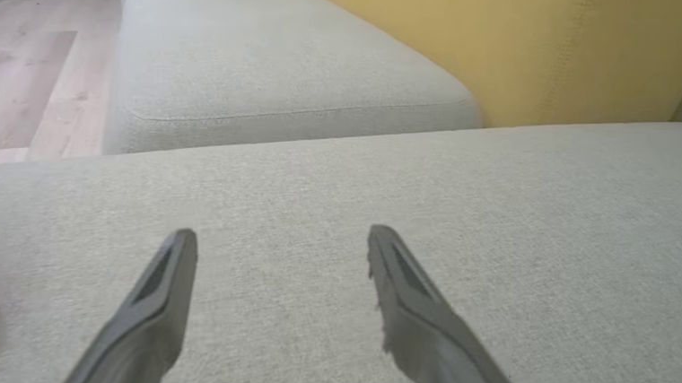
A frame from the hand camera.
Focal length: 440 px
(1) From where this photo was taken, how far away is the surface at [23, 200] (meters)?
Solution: 0.297
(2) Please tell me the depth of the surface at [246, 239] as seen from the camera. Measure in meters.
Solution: 0.281
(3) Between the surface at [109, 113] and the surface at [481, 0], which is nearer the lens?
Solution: surface at [109, 113]
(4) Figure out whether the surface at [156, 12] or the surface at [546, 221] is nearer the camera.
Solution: surface at [546, 221]
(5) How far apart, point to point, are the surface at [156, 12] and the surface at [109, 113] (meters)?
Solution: 0.410
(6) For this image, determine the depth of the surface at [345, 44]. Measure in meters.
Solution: 0.762
